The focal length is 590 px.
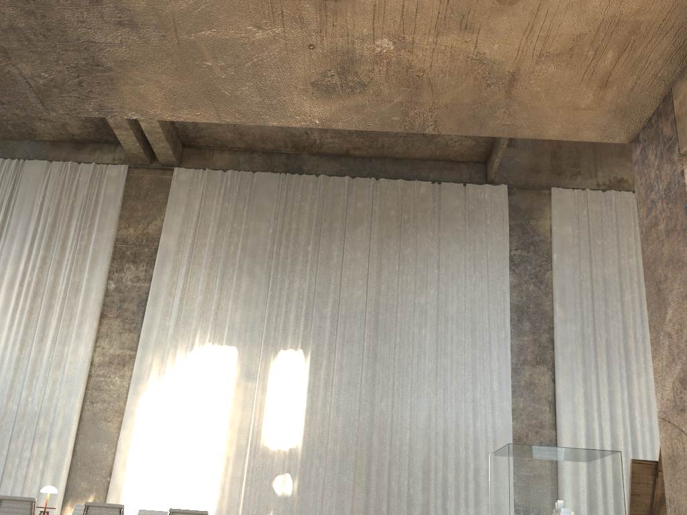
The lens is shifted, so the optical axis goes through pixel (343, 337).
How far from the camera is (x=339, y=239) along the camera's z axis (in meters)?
13.0

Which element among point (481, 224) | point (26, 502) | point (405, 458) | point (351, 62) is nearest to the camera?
point (351, 62)

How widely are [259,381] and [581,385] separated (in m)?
6.52

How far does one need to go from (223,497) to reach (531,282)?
25.7ft

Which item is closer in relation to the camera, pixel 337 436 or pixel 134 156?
pixel 337 436

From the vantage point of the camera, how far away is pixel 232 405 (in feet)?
38.9

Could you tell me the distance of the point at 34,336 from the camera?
1247 centimetres

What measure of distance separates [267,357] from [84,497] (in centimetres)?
446

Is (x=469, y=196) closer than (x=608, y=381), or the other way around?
(x=608, y=381)

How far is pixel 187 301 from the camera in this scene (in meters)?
12.6

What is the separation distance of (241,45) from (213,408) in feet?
29.2

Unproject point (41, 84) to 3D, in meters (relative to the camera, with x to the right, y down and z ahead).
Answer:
(-2.21, -1.86, 4.33)

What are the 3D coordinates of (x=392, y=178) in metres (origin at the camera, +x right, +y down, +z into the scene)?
(1.15, -3.70, 13.69)

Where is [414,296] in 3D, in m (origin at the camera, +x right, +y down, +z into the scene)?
(1.51, -0.86, 12.58)

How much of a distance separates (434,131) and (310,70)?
1.07 metres

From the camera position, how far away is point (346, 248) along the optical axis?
42.4 ft

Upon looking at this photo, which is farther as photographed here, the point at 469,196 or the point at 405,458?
the point at 469,196

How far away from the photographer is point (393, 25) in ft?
11.8

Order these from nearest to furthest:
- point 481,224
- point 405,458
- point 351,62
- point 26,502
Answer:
point 351,62, point 26,502, point 405,458, point 481,224

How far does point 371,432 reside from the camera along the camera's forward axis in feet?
38.2

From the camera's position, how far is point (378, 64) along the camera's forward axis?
12.8 feet

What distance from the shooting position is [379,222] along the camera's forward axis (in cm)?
1316

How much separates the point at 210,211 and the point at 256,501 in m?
6.45
